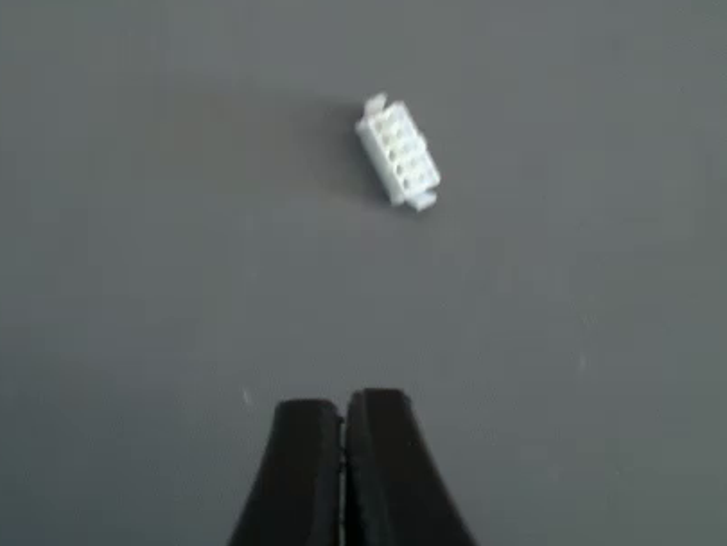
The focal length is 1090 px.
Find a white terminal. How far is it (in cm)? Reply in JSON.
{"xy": [390, 135], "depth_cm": 28.3}
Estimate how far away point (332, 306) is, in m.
0.298
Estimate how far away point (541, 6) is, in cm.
30.2
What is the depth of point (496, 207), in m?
0.300
